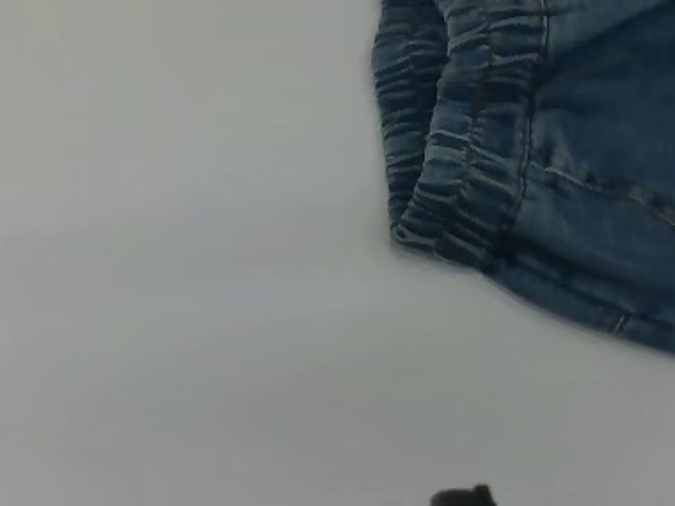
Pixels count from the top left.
Input: Could you figure out which of the point at (x=4, y=32) and the point at (x=116, y=268) is farther away? Use a full sentence.
Output: Seen from the camera, of the point at (x=4, y=32) and the point at (x=116, y=268) the further one is the point at (x=4, y=32).
Input: If you measured straight from the point at (x=59, y=176) to the point at (x=135, y=146) with a ruler, what would you get? In cm, please. Use a full sentence.
Output: The straight-line distance between the point at (x=59, y=176) and the point at (x=135, y=146) is 3.6 centimeters.
Input: depth check: the point at (x=59, y=176) beyond the point at (x=267, y=469)?
Output: Yes.
Input: The point at (x=109, y=377): more than 20 centimeters from the lens or not?
Output: Yes.
Input: what depth is the point at (x=400, y=144) at
In cm, please. Use a full sentence.
Output: From the viewpoint of this photo, the point at (x=400, y=144) is 46.7 centimeters away.
Input: Work out how far the point at (x=135, y=146) is from the camera's viewpoint. In cm, please. Use a full sentence.
Output: By my estimate, the point at (x=135, y=146) is 49.5 centimeters from the camera.
